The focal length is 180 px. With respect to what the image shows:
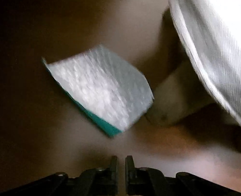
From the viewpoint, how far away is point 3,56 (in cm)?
21.0

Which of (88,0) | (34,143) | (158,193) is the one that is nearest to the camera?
(158,193)

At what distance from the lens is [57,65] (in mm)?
215

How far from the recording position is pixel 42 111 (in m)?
0.203

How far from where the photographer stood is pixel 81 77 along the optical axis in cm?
21.6

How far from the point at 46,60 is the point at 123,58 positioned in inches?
3.98

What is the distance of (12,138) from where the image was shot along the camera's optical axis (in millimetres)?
188

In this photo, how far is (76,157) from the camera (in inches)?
7.76

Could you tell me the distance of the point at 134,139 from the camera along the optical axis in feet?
0.701

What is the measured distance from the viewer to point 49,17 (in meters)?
0.236

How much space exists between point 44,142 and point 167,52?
0.207 meters

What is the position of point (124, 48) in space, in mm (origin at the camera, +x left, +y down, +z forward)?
(-6, -67, 245)

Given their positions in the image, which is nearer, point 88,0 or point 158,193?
point 158,193

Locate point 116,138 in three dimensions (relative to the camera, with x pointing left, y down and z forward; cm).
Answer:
(0.4, 4.7, 21.0)

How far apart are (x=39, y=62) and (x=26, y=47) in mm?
32

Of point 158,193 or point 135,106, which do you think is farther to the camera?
point 135,106

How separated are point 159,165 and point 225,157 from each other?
0.370 ft

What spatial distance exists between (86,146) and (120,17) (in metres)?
0.189

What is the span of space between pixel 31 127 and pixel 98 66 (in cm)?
11.0

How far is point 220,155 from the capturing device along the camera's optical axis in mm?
230

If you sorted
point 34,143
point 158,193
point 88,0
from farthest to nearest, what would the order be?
1. point 88,0
2. point 34,143
3. point 158,193

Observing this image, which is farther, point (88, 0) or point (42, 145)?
point (88, 0)

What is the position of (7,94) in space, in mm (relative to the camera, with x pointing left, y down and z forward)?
(142, -8, 200)
